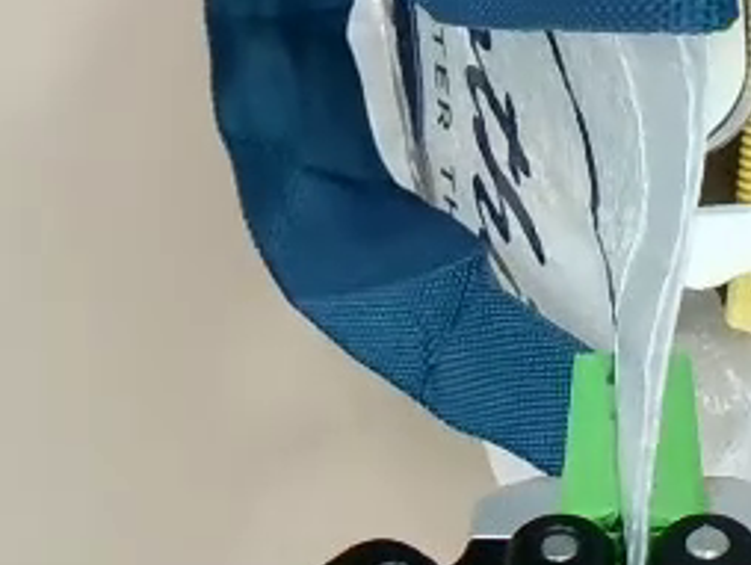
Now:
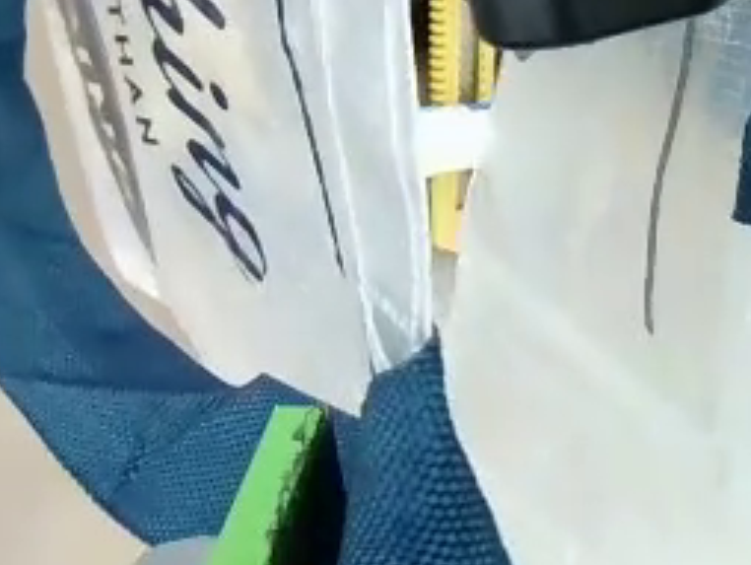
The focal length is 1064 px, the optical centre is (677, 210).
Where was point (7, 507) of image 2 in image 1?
[266, 541]
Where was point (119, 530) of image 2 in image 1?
hidden
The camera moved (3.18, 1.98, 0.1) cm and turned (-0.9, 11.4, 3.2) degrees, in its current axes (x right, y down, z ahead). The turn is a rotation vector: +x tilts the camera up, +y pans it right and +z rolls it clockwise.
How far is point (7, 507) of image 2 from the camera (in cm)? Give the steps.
Same point in image 1: (266, 541)
Lens distortion: too large to triangulate
Depth by eye ~ 33.6 cm
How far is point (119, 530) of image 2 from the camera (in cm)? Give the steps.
Same point in image 1: hidden, so can't triangulate
Depth by eye ~ 36.0 cm
